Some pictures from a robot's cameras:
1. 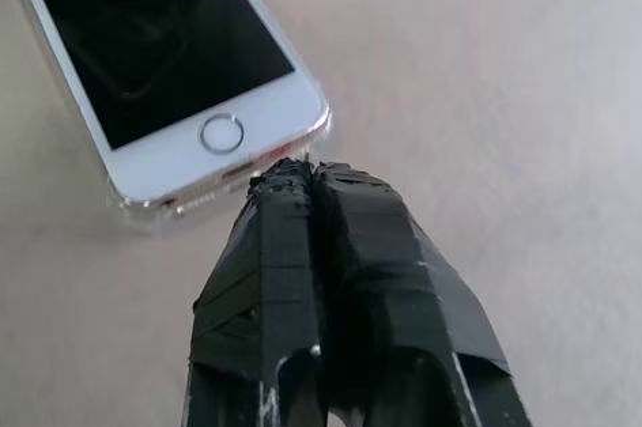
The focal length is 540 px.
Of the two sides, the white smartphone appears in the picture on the left.
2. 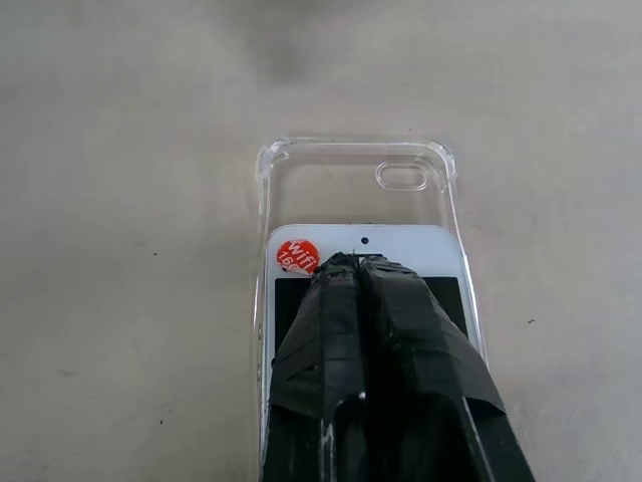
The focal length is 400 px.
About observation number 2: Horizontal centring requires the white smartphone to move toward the left.
